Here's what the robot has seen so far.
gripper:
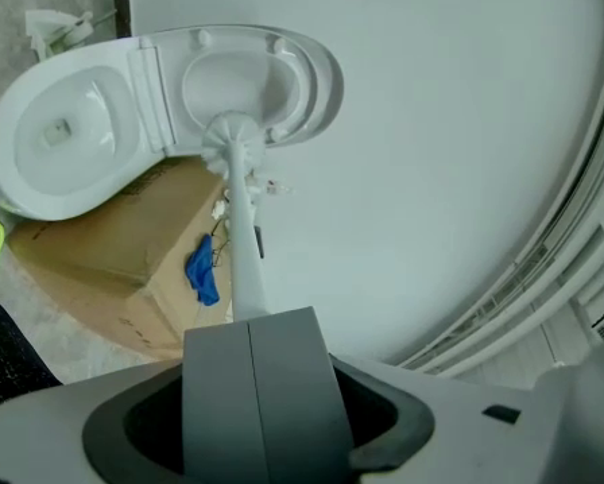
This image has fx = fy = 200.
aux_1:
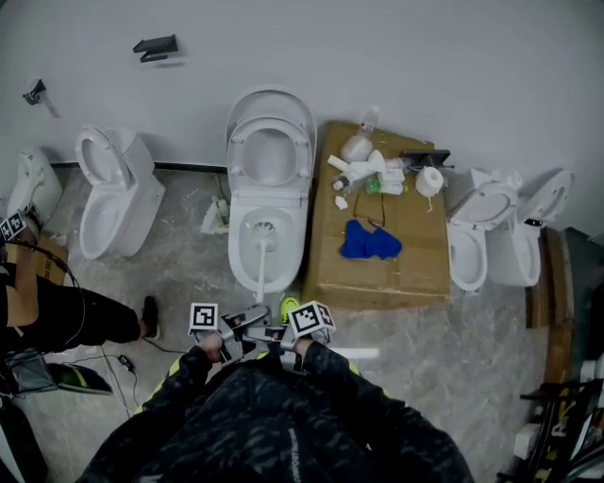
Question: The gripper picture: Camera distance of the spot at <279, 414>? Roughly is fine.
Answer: 0.06 metres

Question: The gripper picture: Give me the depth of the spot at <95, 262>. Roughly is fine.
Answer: 0.29 metres

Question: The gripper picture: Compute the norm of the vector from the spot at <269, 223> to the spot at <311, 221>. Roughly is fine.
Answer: 0.23 metres

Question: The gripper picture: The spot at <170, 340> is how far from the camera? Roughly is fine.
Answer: 0.43 metres

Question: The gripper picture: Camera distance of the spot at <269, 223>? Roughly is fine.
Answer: 1.07 metres

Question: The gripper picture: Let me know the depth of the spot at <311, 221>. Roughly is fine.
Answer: 1.07 metres

